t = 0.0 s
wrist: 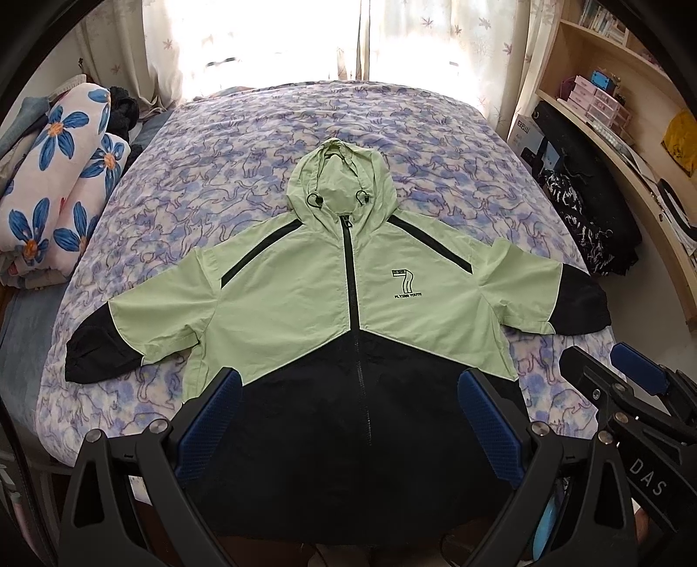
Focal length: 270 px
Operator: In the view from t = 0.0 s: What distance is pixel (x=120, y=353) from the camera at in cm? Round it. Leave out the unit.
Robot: 37
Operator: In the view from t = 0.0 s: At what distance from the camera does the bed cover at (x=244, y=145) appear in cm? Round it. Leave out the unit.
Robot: 69
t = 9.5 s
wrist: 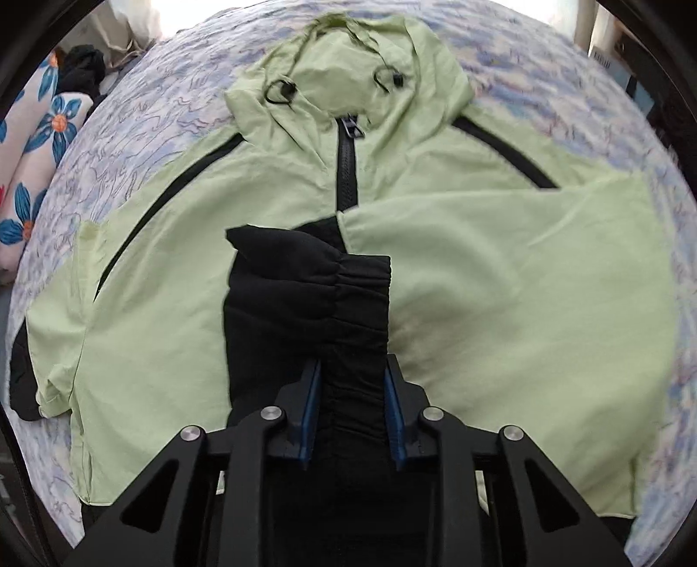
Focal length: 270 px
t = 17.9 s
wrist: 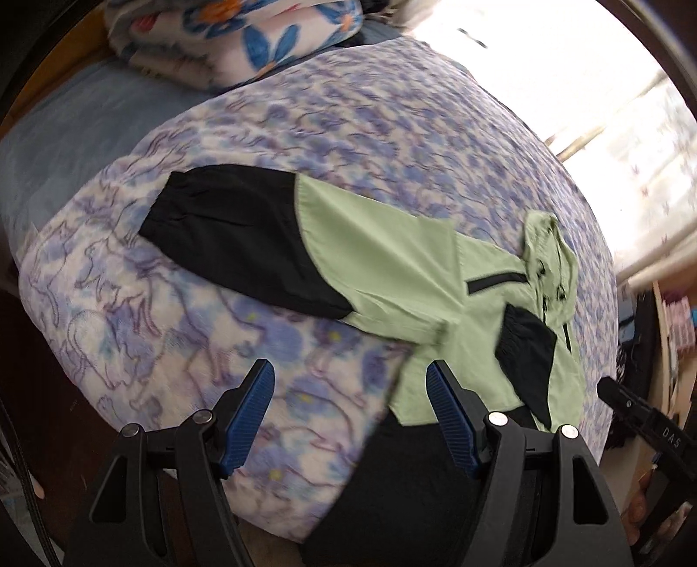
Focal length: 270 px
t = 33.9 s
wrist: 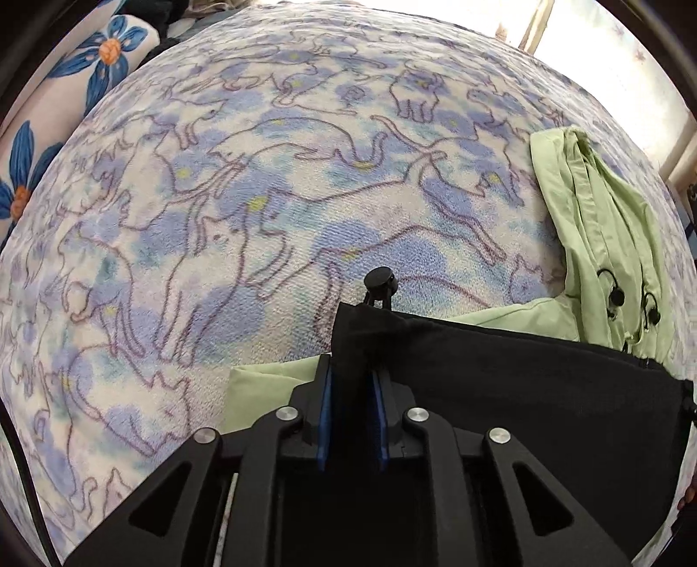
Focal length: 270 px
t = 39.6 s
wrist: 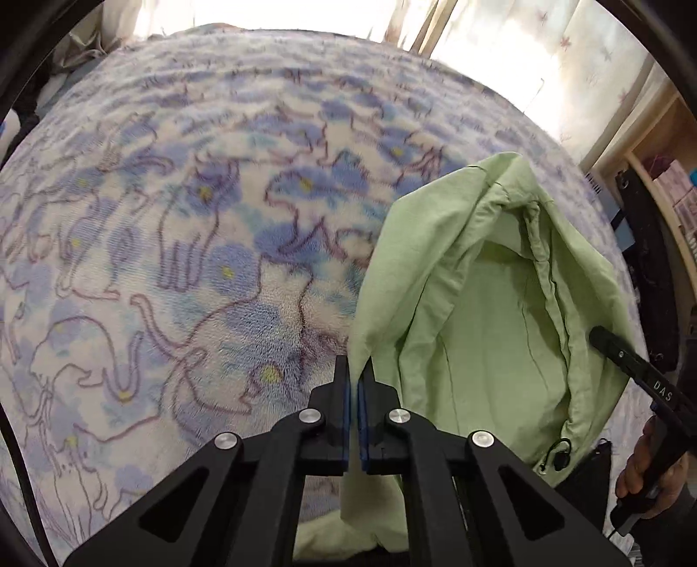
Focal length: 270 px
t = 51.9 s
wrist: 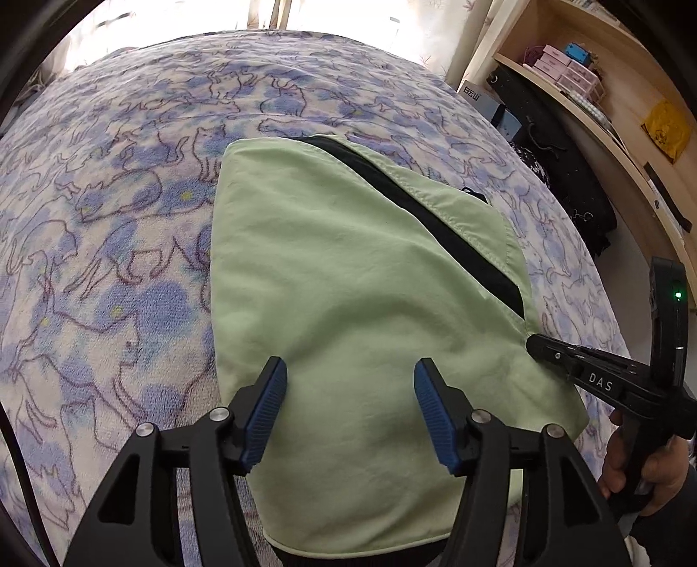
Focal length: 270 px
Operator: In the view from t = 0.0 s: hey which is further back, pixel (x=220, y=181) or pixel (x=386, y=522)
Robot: pixel (x=220, y=181)
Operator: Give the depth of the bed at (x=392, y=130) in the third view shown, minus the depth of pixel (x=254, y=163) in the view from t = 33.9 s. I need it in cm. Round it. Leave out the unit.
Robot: 30
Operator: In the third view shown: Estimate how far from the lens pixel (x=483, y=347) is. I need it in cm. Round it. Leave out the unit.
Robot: 38
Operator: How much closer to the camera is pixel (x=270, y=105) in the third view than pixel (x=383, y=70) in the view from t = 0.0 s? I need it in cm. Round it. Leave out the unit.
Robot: 59
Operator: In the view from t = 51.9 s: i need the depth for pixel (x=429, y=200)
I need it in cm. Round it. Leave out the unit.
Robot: 23
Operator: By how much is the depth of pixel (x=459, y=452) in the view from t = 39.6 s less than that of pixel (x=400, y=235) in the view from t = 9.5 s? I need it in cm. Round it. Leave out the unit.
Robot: 10
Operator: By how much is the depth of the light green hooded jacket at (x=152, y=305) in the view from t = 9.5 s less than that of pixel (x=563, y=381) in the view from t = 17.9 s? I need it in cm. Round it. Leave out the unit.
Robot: 29
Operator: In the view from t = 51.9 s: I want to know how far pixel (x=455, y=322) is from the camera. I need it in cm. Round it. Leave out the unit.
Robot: 16
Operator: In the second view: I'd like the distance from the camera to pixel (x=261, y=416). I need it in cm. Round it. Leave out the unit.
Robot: 7
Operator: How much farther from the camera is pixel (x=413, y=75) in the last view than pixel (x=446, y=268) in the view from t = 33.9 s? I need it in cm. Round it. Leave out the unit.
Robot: 39
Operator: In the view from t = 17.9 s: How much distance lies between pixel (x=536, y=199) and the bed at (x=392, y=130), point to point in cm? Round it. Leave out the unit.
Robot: 49
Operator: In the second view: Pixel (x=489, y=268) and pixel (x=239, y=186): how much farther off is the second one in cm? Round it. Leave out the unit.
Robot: 3
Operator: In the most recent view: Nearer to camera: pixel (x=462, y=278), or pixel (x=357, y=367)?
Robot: pixel (x=357, y=367)
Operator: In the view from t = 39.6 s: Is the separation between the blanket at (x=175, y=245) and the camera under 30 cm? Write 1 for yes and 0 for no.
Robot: 1
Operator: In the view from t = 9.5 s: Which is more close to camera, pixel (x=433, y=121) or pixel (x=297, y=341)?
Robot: pixel (x=297, y=341)
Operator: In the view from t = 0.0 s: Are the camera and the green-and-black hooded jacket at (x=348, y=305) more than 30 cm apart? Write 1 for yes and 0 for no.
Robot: 1
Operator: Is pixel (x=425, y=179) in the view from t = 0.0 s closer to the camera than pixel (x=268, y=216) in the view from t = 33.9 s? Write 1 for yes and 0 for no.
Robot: 0
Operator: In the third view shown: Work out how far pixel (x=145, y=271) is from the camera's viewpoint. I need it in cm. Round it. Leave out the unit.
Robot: 25
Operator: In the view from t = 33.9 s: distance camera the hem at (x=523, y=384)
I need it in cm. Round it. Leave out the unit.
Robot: 12
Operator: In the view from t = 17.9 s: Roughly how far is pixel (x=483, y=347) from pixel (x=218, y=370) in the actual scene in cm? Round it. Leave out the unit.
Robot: 37
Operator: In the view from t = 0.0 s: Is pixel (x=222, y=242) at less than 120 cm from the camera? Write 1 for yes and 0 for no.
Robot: 1
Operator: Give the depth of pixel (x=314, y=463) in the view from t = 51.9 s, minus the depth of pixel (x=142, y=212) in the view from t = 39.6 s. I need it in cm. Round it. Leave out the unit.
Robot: -7
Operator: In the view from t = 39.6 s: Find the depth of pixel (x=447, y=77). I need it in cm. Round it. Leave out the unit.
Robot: 47
